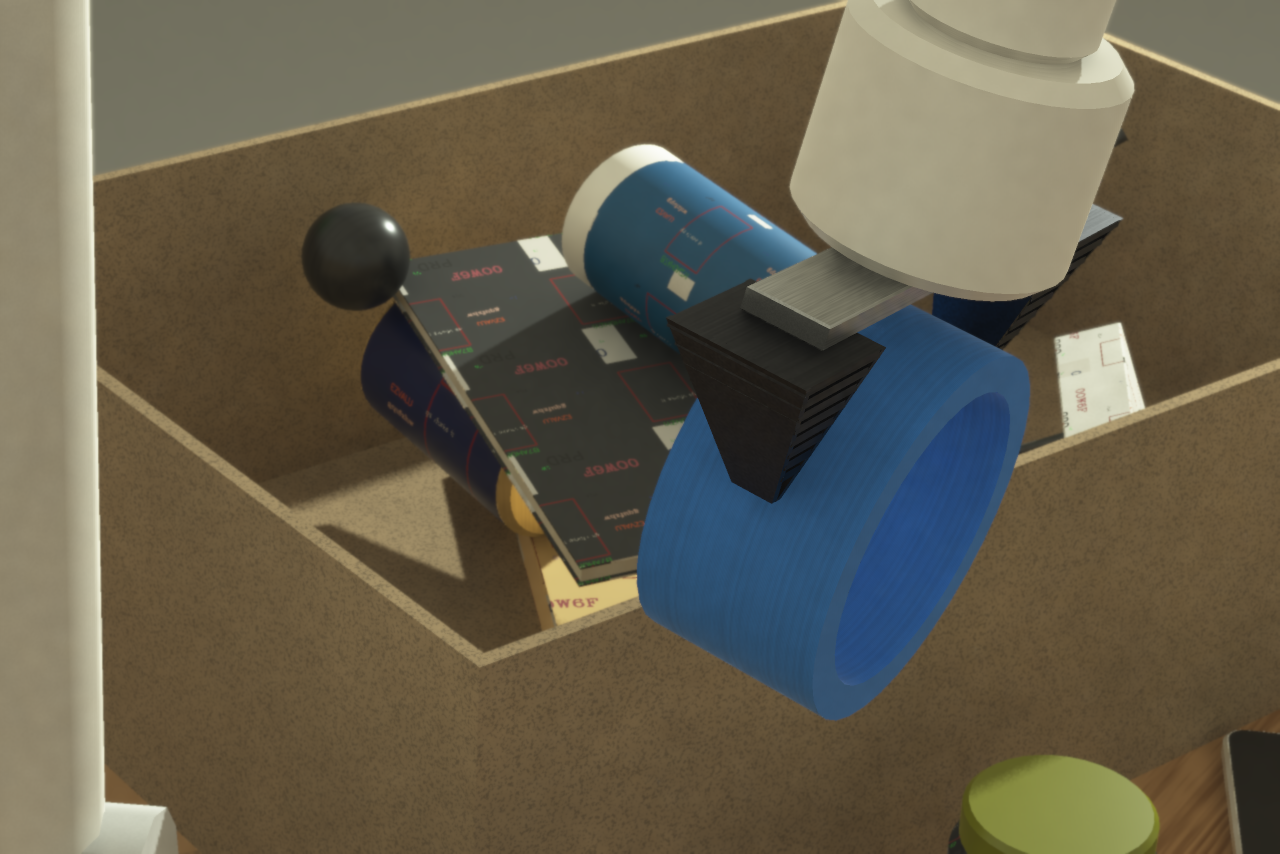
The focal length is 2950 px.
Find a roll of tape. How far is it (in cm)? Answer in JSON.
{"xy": [820, 530], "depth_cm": 64.0}
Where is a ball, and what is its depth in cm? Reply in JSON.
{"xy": [355, 256], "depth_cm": 124.1}
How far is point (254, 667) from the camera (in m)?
1.029
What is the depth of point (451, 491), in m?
1.352
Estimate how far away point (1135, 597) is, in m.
1.127
